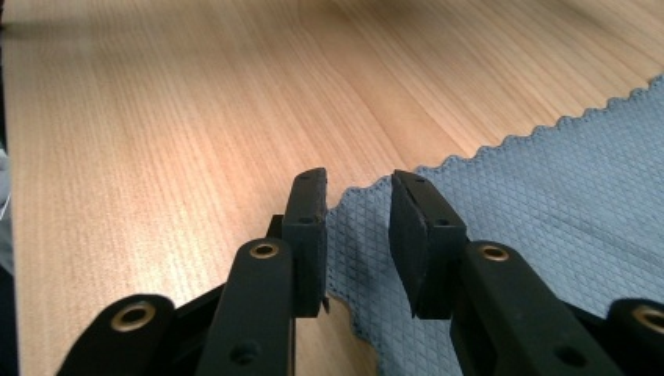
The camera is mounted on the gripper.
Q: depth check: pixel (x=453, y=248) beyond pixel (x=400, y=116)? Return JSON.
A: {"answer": false}
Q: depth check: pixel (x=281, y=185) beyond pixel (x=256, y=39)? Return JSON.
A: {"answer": false}
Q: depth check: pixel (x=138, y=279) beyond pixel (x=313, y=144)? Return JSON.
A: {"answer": false}
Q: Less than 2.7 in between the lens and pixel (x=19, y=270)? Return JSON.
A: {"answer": false}
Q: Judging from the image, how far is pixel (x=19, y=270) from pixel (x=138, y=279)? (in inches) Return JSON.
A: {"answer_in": 1.4}
